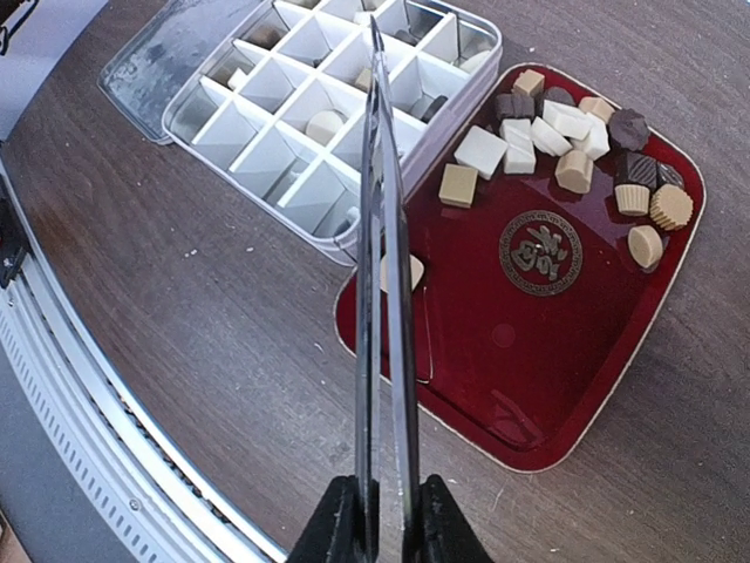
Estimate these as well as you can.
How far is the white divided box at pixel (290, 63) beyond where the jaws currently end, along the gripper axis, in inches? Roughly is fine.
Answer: Looks like 8 inches.
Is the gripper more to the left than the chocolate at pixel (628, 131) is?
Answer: yes
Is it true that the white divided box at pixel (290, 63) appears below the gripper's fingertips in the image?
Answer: No.
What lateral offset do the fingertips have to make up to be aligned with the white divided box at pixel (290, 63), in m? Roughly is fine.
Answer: It comes to 0.06 meters to the left.
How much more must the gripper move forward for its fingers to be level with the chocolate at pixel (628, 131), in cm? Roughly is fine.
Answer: About 17 centimeters along the axis.
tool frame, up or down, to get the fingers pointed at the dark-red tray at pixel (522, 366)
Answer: Move down.
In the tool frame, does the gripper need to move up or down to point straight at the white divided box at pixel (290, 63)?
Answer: Move the gripper up.
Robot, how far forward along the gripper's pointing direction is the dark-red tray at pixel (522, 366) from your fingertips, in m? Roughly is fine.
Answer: Approximately 0.12 meters.
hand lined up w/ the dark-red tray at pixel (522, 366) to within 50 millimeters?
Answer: no
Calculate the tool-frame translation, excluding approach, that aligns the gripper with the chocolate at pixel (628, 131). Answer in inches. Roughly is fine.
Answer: You'd move 6 inches to the right and 4 inches up.
